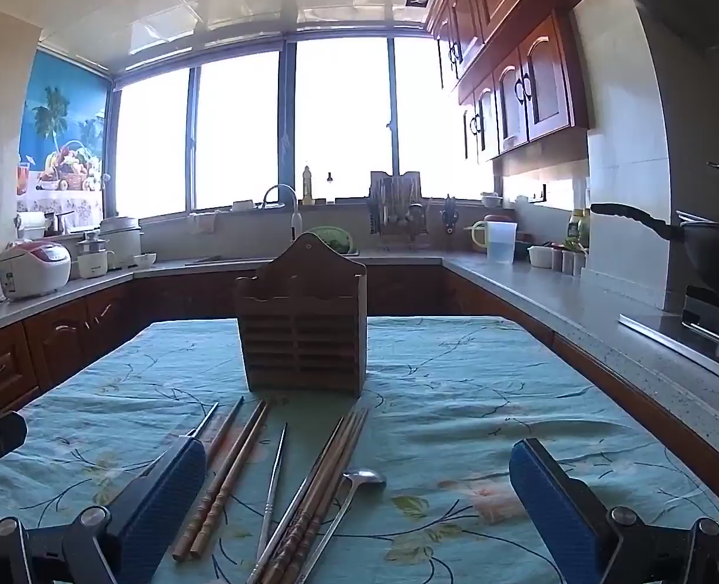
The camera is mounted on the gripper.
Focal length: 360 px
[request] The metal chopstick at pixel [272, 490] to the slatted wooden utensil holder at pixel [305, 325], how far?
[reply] 19.6 cm
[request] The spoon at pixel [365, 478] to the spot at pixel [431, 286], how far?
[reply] 129.2 cm
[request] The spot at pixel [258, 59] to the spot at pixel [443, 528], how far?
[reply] 260.0 cm
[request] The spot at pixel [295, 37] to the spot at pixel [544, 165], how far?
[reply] 172.7 cm
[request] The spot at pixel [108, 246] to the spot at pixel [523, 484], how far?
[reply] 214.1 cm
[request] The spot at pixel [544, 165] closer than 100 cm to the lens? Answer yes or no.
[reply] no
